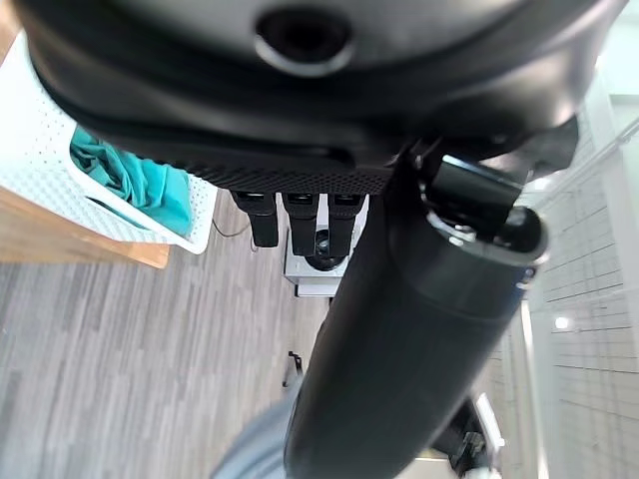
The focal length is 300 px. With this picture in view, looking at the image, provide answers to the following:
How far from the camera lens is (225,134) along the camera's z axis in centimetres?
5.8

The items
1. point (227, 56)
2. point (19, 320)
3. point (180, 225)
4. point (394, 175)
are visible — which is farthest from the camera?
point (19, 320)

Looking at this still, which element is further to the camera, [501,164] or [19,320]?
[19,320]

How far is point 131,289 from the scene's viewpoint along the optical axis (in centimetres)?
110.6

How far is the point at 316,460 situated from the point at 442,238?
8.6 centimetres

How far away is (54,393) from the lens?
826mm

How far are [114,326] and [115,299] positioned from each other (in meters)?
0.09

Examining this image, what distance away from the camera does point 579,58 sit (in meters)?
0.05

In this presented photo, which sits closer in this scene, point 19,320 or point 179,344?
point 19,320

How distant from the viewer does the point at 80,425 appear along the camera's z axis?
0.90 meters

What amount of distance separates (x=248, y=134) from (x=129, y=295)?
128.3 cm

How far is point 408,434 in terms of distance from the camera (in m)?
0.09

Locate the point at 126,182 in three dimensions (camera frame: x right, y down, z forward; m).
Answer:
(-0.309, -0.104, 0.451)

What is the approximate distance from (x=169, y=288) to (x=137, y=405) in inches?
17.98

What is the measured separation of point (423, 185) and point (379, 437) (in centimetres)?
7.3

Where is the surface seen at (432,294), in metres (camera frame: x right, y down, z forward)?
(0.022, 0.010, 0.066)

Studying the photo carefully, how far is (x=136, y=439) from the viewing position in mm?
1131

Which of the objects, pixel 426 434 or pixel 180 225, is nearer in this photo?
pixel 426 434

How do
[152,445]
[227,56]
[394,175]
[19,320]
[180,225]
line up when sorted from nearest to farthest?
1. [227,56]
2. [394,175]
3. [180,225]
4. [19,320]
5. [152,445]

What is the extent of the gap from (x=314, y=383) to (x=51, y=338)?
42.41 inches

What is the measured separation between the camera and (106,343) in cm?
100.1

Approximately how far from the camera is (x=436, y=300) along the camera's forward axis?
0.218 ft

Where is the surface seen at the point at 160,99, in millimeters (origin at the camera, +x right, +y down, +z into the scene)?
(-30, -26, 52)
